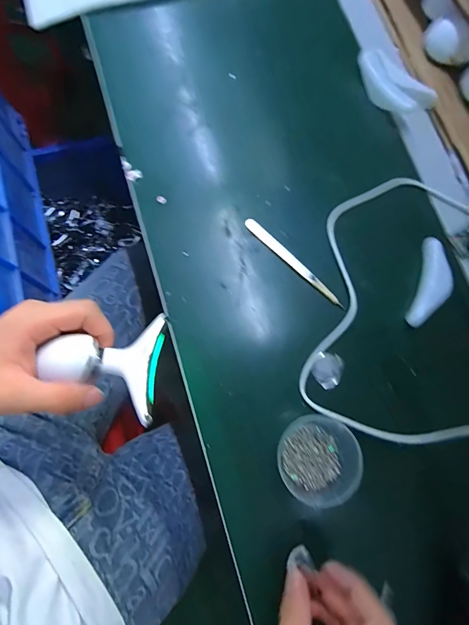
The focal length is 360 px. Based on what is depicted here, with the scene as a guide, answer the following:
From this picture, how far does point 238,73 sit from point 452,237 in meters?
0.298

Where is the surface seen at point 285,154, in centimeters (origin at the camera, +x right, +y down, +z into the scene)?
(5.7, -17.5, 39.6)

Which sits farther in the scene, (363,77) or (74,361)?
(363,77)

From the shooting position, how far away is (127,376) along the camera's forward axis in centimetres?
26.9

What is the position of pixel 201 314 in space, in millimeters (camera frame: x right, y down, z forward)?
(-32, 2, 348)

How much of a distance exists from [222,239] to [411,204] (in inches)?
7.96

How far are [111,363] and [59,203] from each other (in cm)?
84.1

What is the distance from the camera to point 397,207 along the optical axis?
1.230 feet

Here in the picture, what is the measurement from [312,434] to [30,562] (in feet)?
0.924

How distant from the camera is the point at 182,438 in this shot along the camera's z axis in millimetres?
570

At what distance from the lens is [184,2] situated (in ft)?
1.394

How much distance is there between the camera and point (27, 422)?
16.65 inches

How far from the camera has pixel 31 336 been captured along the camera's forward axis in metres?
0.255

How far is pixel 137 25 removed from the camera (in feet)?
1.385

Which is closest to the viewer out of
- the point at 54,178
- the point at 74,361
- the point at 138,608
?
the point at 74,361

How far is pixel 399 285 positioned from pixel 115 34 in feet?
1.435

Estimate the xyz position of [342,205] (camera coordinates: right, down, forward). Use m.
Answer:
(0.113, -0.112, 0.372)

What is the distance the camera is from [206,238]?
0.365 metres

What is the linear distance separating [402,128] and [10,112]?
0.812 metres

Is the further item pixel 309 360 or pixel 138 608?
pixel 138 608

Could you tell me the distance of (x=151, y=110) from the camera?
0.400 metres

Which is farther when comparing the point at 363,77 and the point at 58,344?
the point at 363,77

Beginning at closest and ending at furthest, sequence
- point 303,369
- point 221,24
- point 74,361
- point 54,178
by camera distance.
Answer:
1. point 74,361
2. point 303,369
3. point 221,24
4. point 54,178
